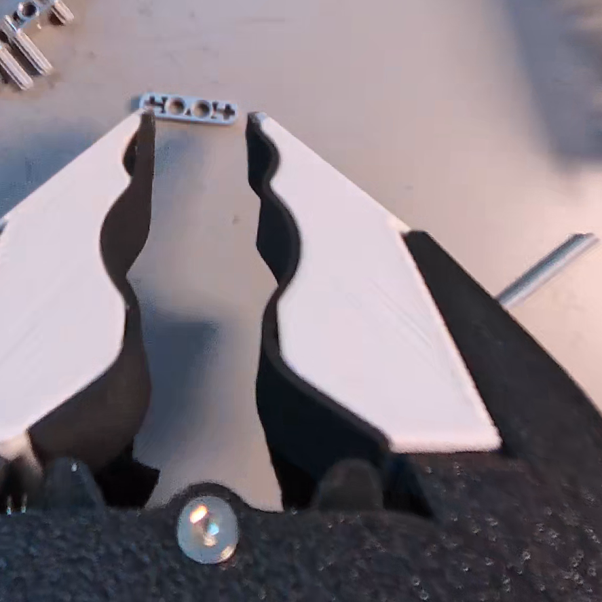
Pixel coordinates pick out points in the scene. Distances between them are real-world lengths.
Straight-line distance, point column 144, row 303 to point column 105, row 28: 9 cm.
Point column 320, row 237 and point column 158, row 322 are 9 cm apart.
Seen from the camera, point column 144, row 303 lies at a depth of 16 cm.
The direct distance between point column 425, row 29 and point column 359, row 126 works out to 4 cm.
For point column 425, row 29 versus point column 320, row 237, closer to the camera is point column 320, row 237.
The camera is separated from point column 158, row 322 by 17 cm.
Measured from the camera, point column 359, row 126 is 17 cm away.
